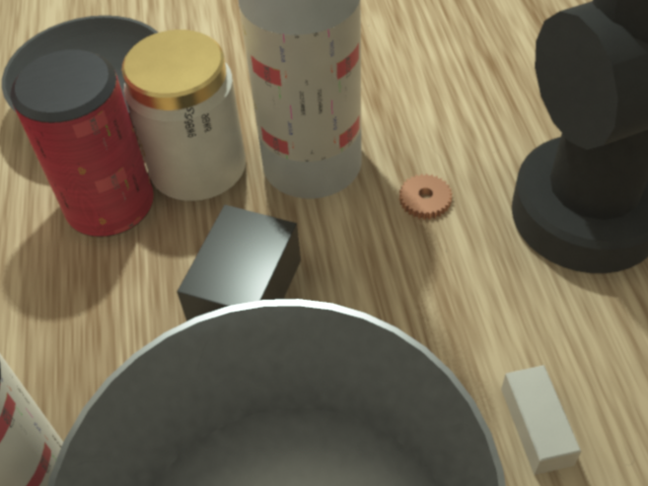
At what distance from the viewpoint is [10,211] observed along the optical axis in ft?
1.996

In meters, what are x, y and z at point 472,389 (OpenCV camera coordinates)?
(0.092, 0.091, 0.505)

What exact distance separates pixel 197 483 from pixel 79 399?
9.8cm

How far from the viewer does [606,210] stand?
529 mm

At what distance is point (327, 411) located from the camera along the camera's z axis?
0.496m

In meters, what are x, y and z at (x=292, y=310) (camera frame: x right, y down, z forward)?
(-0.016, 0.034, 0.415)

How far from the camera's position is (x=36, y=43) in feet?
2.163

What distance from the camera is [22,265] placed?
0.577 m

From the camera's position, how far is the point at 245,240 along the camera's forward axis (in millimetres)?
529

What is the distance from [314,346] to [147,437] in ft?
0.336

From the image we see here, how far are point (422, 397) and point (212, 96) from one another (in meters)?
0.248

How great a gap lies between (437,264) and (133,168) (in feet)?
0.716

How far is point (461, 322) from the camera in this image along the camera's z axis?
1.754ft

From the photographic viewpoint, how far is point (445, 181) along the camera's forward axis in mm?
599
